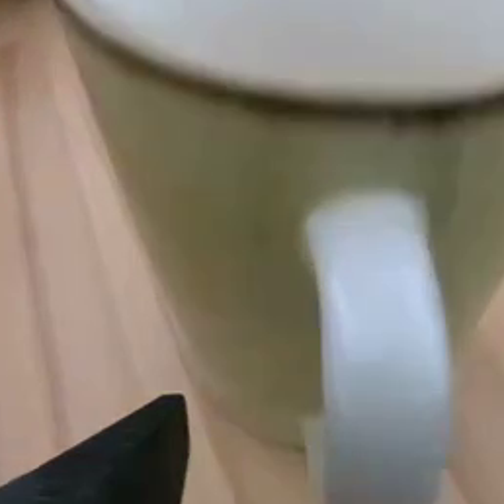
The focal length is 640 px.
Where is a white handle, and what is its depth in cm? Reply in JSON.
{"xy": [379, 442], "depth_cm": 7.4}
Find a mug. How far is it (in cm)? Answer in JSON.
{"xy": [348, 96], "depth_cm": 7.4}
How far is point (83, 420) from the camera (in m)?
0.175
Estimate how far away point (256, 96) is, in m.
0.075
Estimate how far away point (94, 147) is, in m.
0.243
